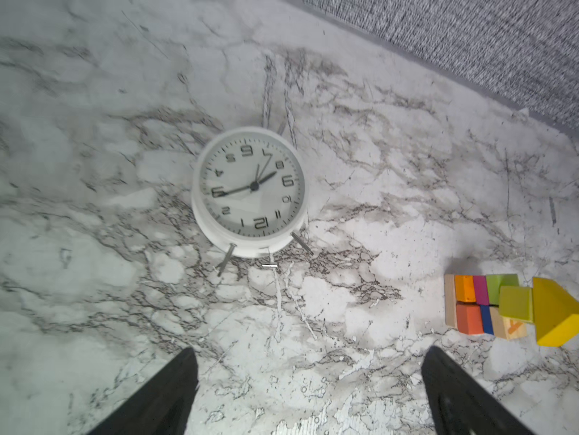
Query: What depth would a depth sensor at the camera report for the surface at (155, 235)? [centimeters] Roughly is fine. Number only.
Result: 24
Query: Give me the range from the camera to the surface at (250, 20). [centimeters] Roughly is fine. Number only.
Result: 31
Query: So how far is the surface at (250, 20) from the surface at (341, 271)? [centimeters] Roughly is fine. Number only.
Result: 30
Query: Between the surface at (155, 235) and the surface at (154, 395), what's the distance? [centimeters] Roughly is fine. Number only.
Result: 19
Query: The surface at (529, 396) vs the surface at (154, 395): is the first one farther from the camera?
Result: yes
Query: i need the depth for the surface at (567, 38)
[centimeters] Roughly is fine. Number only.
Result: 32
